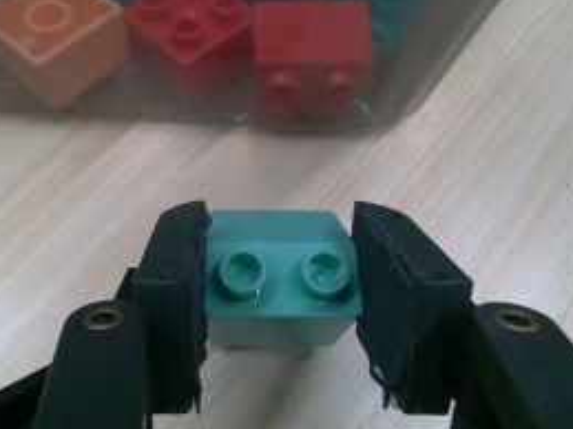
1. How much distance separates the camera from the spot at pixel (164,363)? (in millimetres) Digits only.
74
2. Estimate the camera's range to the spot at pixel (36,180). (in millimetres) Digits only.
142
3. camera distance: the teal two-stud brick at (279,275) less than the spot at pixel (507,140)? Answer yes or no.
Yes.
